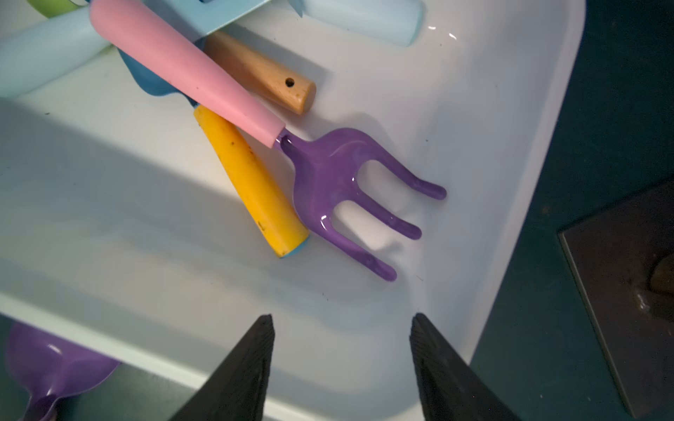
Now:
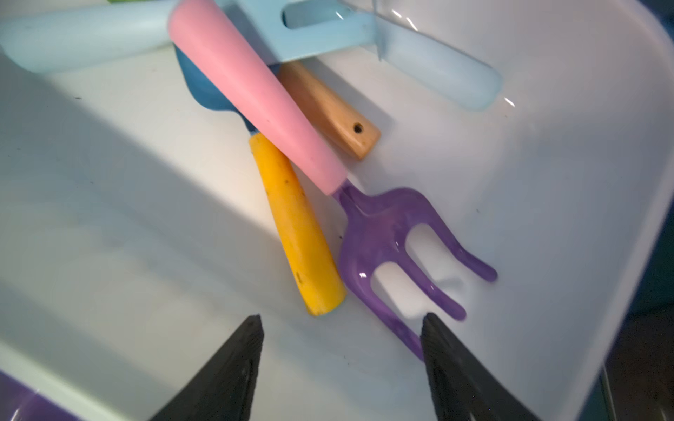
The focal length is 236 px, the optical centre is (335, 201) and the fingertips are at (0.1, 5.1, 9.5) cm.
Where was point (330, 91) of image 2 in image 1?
[258, 53]
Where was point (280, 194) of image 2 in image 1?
[229, 156]
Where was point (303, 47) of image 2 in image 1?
[221, 17]
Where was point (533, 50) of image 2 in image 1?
out of view
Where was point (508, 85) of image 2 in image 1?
[432, 13]
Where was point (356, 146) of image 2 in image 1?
[291, 99]
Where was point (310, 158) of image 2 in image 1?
[245, 116]
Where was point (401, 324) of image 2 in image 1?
[368, 255]
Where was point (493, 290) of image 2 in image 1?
[444, 206]
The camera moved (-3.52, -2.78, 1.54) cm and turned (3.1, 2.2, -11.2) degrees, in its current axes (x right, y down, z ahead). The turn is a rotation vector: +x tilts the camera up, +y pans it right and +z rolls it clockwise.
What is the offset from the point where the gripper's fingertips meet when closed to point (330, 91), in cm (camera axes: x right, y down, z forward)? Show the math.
Match in image 1: (258, 53)
Lens distortion: small
With the camera's turn undone = (258, 53) rotated by (-3.1, -2.2, 11.2) degrees = (279, 56)
Disparity in x = 279 − 330 = -51 px
Pixels from centre = 279 − 335 = -56 px
Depth = (focal length × move right − pixels from centre × move ahead) ÷ disparity = (236 × (-3.52) − (-56) × 1.54) ÷ (-51) = (-830.72 − (-86.24)) ÷ (-51) = -744.48 ÷ (-51) = 14.6 cm
Right of the camera ≈ -0.3 cm
Down from the camera ≈ -6.4 cm
Offset = (right, down, depth) − fingertips = (-0.3, -6.4, 14.6) − (0.1, 5.1, 9.5) = (-0.4, -11.5, 5.1) cm
If I closed now, would that point be between the fingertips? no
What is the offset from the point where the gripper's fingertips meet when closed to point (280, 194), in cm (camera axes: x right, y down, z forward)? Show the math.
Match in image 1: (229, 156)
Lens distortion: small
With the camera's turn undone = (229, 156) rotated by (-3.1, -2.2, 11.2) degrees = (229, 148)
Disparity in x = 229 − 280 = -51 px
Pixels from centre = 229 − 335 = -106 px
Depth = (focal length × move right − pixels from centre × move ahead) ÷ disparity = (236 × (-3.52) − (-106) × 1.54) ÷ (-51) = (-830.72 − (-163.24)) ÷ (-51) = -667.48 ÷ (-51) = 13.1 cm
Right of the camera = (x − centre x) × depth ÷ focal length = (280 − 335) × 13.1 ÷ 236 = -3.1 cm
Down from the camera = (y − centre y) × depth ÷ focal length = (194 − 201) × 13.1 ÷ 236 = -0.4 cm
Offset = (right, down, depth) − fingertips = (-3.1, -0.4, 13.1) − (0.1, 5.1, 9.5) = (-3.2, -5.5, 3.6) cm
If I closed now, would that point be between the fingertips? no
